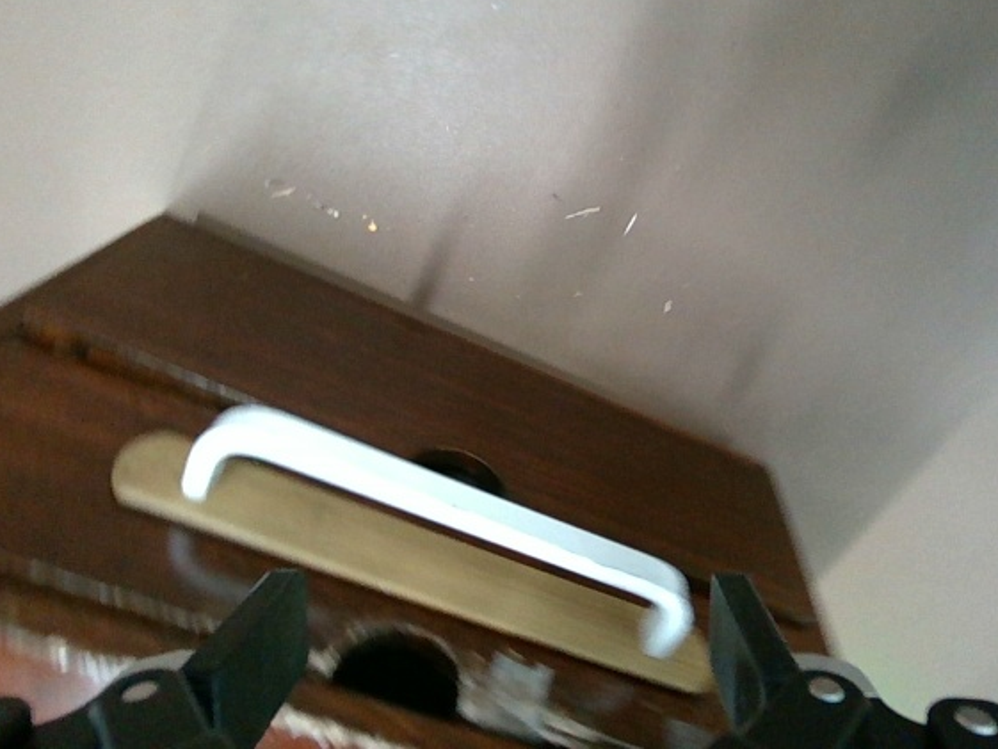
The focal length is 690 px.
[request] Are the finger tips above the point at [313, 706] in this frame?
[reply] yes
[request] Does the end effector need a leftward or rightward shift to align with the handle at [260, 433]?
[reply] left
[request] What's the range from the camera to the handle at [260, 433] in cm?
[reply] 19.8 centimeters
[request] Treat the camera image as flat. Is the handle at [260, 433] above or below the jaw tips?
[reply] above
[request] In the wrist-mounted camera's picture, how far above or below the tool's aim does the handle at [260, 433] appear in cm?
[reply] up 2.9 centimeters
